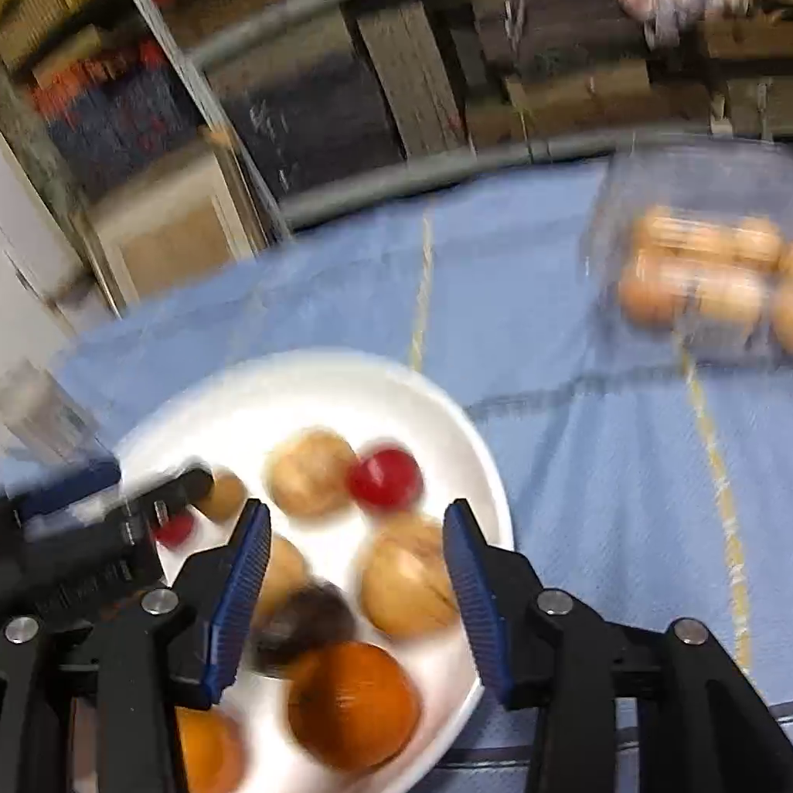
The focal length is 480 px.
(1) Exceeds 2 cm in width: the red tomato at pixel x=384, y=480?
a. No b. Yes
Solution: b. Yes
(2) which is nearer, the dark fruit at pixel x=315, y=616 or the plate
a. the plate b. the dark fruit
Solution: b. the dark fruit
